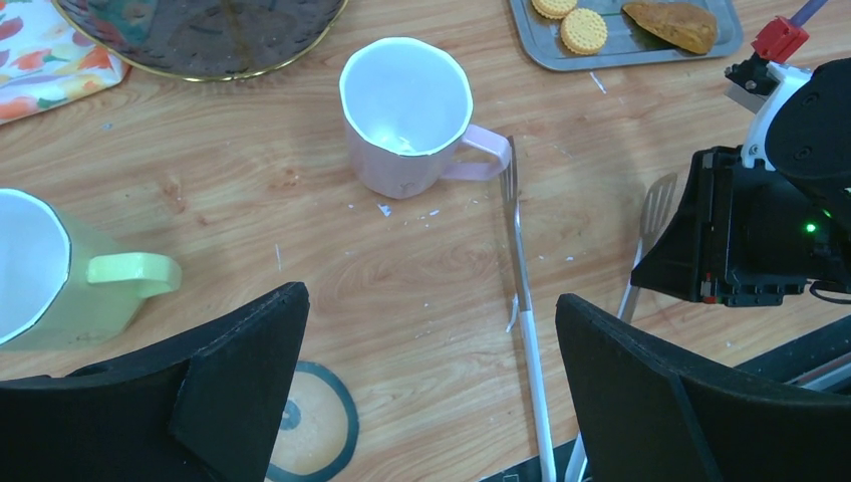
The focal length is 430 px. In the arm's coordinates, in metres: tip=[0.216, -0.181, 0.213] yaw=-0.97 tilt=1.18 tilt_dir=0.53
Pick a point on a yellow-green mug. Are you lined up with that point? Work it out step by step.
Yellow-green mug: at (40, 271)
Where the gripper would land if lowered vertically: (393, 342)
Offset right in the image ~ -0.237 m
Offset up in the image ~ 0.036 m
Image right, in the arm's axes = (cos(yaw), sin(yaw)) = (cos(-0.97), sin(-0.97)) = (0.565, -0.825)
Image up, in the arm's axes = (-sin(yaw), cos(yaw)) = (0.825, 0.565)
Move = offset right * image right + offset up * image up = -0.237 * (0.565, -0.825) + 0.036 * (0.825, 0.565) = (-0.104, 0.216) m
Goal = tip + move = (0.216, -0.181) + (-0.104, 0.216) = (0.112, 0.035) m
Distance to move = sqrt((-0.104)**2 + 0.216**2) = 0.240 m
Lined up (within 0.02 m)? 0.240 >= 0.02, so no
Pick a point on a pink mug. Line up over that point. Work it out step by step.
Pink mug: at (404, 116)
Where the gripper would land if lowered vertically: (393, 342)
Offset right in the image ~ -0.001 m
Offset up in the image ~ 0.174 m
Image right, in the arm's axes = (cos(yaw), sin(yaw)) = (cos(-0.97), sin(-0.97)) = (0.565, -0.825)
Image up, in the arm's axes = (-sin(yaw), cos(yaw)) = (0.825, 0.565)
Move = offset right * image right + offset up * image up = -0.001 * (0.565, -0.825) + 0.174 * (0.825, 0.565) = (0.143, 0.099) m
Goal = tip + move = (0.216, -0.181) + (0.143, 0.099) = (0.359, -0.082) m
Distance to move = sqrt(0.143**2 + 0.099**2) = 0.174 m
Already lined up (within 0.02 m)? 0.174 >= 0.02, so no
